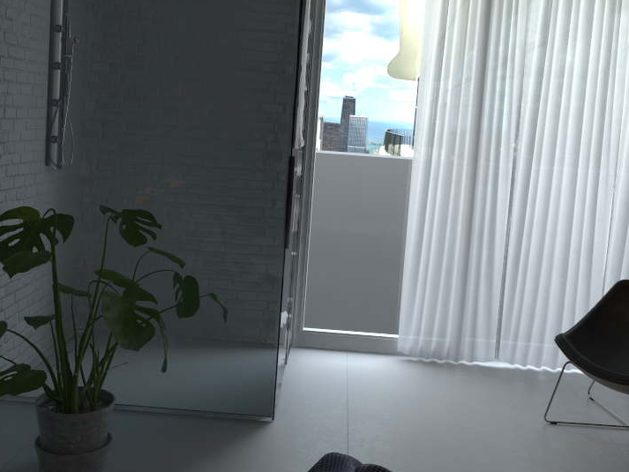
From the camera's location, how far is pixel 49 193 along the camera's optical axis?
12.0ft

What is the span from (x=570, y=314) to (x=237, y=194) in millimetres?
2355

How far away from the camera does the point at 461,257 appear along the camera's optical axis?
188 inches

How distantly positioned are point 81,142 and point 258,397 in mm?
1466

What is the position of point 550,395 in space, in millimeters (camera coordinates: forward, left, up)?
(4416, -1323, -891)

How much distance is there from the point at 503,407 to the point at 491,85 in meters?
1.85

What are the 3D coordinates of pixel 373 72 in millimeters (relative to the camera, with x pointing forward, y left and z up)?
(4744, -364, 1005)

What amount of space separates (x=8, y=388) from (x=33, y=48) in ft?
5.15

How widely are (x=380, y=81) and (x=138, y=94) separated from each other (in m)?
1.72

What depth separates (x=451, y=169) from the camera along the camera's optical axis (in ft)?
15.3

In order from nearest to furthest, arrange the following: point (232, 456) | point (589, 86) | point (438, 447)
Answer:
1. point (232, 456)
2. point (438, 447)
3. point (589, 86)

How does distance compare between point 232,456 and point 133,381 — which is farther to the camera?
point 133,381

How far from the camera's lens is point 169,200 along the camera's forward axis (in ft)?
12.0

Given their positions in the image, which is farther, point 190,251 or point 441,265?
point 441,265

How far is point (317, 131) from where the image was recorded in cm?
482

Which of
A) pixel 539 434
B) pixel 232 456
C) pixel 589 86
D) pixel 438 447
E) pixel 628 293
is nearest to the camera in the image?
pixel 232 456

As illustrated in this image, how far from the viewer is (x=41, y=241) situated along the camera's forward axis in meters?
3.17

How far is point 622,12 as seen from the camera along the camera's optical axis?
4527 mm

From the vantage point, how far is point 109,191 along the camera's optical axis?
3.65m

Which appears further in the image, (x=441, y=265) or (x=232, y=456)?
(x=441, y=265)

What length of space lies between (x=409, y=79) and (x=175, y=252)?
6.35ft

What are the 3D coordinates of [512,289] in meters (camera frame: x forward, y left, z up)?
(4.77, -1.20, -0.33)

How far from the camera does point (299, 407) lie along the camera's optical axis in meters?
3.99
